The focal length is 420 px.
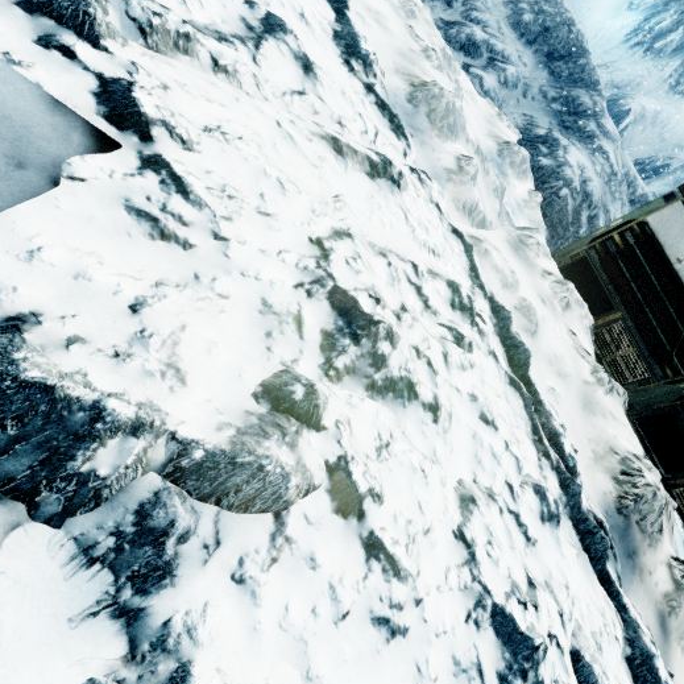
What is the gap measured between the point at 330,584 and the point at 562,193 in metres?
13.0

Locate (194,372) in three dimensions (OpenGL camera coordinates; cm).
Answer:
(-67, -13, -195)

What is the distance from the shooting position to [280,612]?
1832 mm

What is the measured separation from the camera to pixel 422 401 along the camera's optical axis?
3.28m

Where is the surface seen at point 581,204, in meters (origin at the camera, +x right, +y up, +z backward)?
(7.30, 4.18, -12.53)

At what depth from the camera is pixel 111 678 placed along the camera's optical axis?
142 centimetres

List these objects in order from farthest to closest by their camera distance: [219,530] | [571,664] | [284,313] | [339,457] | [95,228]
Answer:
[571,664] → [284,313] → [339,457] → [95,228] → [219,530]

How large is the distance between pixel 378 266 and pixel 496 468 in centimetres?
212

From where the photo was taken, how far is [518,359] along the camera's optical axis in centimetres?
594

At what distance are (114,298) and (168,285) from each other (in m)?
0.28

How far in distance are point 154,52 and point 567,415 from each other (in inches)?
267

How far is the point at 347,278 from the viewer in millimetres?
3074

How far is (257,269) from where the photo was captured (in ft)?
8.35

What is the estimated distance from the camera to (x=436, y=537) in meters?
2.80

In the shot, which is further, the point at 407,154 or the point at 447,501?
the point at 407,154

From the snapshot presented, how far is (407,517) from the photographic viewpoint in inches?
102

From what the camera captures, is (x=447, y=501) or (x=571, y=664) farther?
(x=571, y=664)

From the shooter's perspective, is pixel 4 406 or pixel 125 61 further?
pixel 125 61

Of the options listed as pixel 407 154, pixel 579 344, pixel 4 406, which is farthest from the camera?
pixel 579 344

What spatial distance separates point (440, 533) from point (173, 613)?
1.84m

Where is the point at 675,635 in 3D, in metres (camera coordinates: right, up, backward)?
(4.68, -4.10, -6.03)

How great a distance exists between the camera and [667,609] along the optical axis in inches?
240

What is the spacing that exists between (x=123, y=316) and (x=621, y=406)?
873 cm
